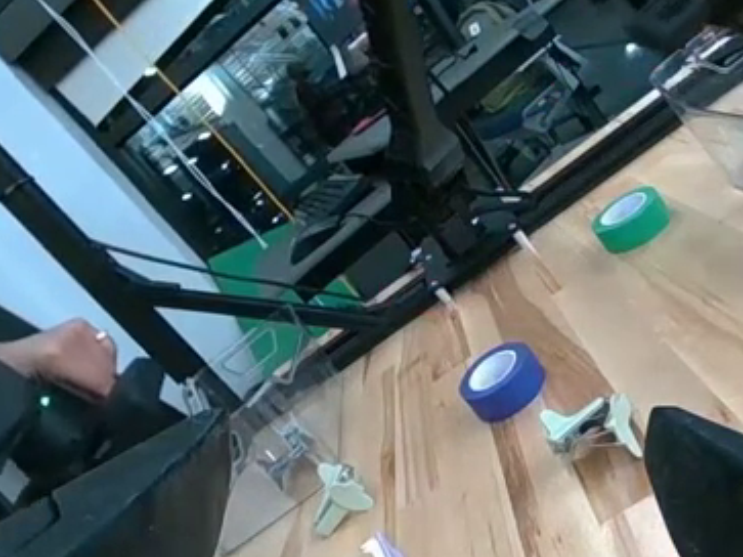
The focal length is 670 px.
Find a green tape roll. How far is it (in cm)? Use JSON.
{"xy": [631, 220], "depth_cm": 55.0}
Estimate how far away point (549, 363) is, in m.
0.50
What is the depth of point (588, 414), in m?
0.39
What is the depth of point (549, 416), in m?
0.42
